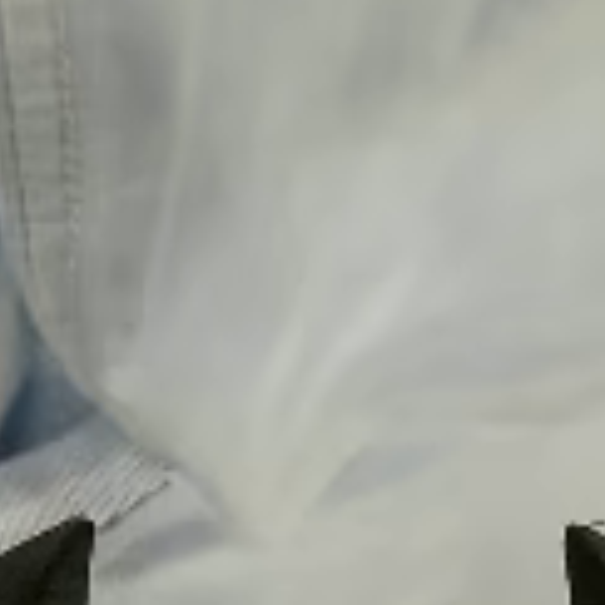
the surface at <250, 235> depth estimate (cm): 20
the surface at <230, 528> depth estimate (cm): 22
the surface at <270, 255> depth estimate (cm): 20
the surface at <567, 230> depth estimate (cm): 22
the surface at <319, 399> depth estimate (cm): 21
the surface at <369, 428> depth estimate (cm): 22
